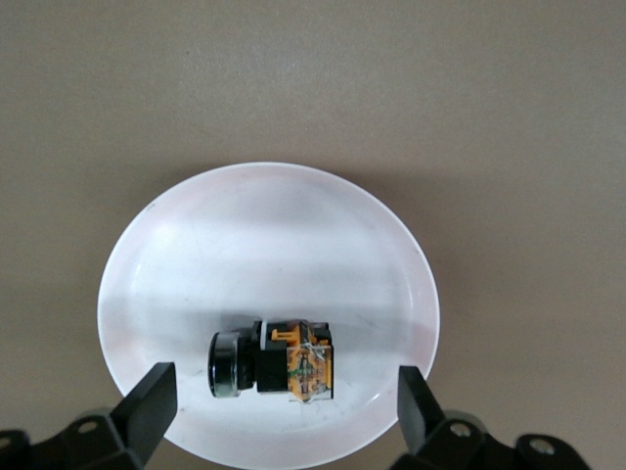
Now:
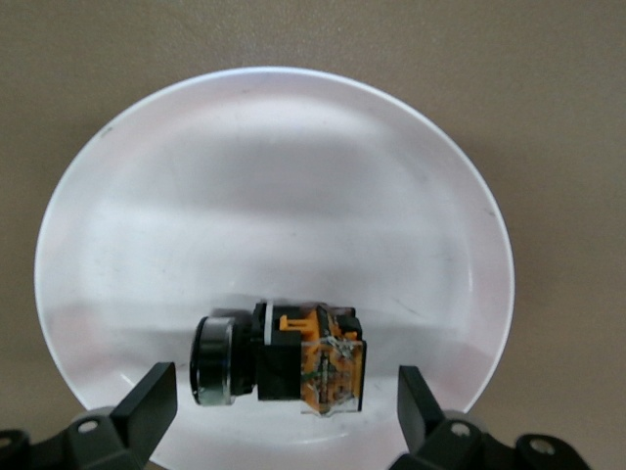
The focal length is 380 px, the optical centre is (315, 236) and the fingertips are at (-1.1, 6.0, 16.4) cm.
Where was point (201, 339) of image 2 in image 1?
[215, 348]
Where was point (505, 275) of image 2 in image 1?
[432, 296]
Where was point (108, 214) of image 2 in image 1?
[147, 260]
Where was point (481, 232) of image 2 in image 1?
[414, 265]
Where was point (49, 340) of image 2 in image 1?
[103, 348]
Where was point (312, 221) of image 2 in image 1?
[293, 260]
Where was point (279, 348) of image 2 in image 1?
[271, 352]
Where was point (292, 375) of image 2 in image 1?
[282, 373]
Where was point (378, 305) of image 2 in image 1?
[345, 320]
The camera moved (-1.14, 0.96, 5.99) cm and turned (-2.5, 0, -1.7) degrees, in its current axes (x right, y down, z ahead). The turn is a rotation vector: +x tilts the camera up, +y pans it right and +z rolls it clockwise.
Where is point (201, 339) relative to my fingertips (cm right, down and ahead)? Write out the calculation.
Match in image 1: (215, 348)
Lens distortion: small
Without the rotation = (215, 348) rotated by (2.5, 0, 1.7) degrees = (213, 327)
Disparity in x = 213 - 201 = 12 px
Pixels from centre = 213 - 315 = -102 px
Depth = (focal length × move right - pixels from centre × move ahead) / disparity = (380 × (-1.14) - (-102) × 5.99) / 12 = (-433.2 - (-610.98)) / 12 = 177.78 / 12 = 14.8 cm
Right of the camera = (x - centre x) × depth / focal length = (201 - 315) × 14.8 / 380 = -4.4 cm
Down from the camera = (y - centre y) × depth / focal length = (339 - 236) × 14.8 / 380 = 4.0 cm
From the fingertips = (right, down, depth) - fingertips = (-4.4, 4.0, 14.8) - (-1.1, 6.0, 16.4) = (-3.3, -2.0, -1.6) cm
If I closed now, would that point be between the fingertips? no
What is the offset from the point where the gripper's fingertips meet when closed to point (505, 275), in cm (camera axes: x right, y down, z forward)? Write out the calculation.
Match in image 1: (432, 296)
Lens distortion: small
Without the rotation = (432, 296) rotated by (2.5, 0, 1.7) degrees = (430, 283)
Disparity in x = 430 - 505 = -75 px
Pixels from centre = 430 - 315 = 115 px
Depth = (focal length × move right - pixels from centre × move ahead) / disparity = (380 × (-1.14) - 115 × 5.99) / (-75) = (-433.2 - 688.85) / (-75) = -1122.05 / (-75) = 15.0 cm
Right of the camera = (x - centre x) × depth / focal length = (505 - 315) × 15.0 / 380 = 7.5 cm
Down from the camera = (y - centre y) × depth / focal length = (275 - 236) × 15.0 / 380 = 1.5 cm
From the fingertips = (right, down, depth) - fingertips = (7.5, 1.5, 15.0) - (-1.1, 6.0, 16.4) = (8.6, -4.5, -1.4) cm
If I closed now, would that point be between the fingertips? no
